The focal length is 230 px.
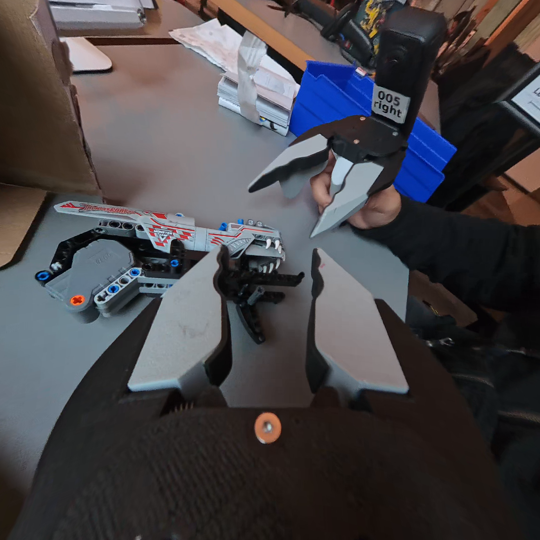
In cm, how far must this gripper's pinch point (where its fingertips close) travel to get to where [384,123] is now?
20.7

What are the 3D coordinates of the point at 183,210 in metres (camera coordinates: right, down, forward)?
(-0.093, -0.064, 0.244)

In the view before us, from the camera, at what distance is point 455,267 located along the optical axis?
0.334m

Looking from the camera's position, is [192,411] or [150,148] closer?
[192,411]

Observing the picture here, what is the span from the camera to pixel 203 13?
2.055 feet

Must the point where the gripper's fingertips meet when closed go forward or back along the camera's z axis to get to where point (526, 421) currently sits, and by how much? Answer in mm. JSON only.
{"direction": "forward", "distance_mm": 69}

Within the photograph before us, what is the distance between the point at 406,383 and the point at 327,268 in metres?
0.058

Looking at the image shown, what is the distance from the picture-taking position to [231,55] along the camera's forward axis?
19.37 inches

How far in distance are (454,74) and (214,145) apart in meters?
2.860

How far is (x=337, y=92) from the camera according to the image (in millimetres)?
357

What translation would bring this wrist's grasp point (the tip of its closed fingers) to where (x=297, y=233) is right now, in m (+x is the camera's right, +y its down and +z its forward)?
(0.037, -0.033, 0.145)

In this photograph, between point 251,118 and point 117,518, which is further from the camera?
point 251,118

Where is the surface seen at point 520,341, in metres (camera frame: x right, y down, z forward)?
(0.289, 0.082, 0.261)

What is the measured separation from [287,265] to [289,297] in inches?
1.61

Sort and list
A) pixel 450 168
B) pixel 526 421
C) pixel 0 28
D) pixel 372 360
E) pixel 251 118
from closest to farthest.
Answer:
pixel 372 360 → pixel 0 28 → pixel 526 421 → pixel 251 118 → pixel 450 168

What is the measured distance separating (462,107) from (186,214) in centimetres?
126.9

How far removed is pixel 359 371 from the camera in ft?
0.215

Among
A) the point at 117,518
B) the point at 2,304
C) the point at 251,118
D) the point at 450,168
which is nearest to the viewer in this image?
the point at 117,518

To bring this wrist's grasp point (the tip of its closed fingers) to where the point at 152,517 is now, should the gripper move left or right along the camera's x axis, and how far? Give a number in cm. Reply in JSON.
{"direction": "left", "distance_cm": 2.0}

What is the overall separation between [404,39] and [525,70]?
54.81 inches

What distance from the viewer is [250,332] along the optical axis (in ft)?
0.624

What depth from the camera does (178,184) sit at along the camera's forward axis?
0.260 m

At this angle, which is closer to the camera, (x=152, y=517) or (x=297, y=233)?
(x=152, y=517)

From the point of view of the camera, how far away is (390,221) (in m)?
0.313

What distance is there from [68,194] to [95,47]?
11.35 inches

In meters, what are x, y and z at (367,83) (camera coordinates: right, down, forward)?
(0.210, -0.401, 0.488)

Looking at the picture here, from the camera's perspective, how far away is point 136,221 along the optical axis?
15.9cm
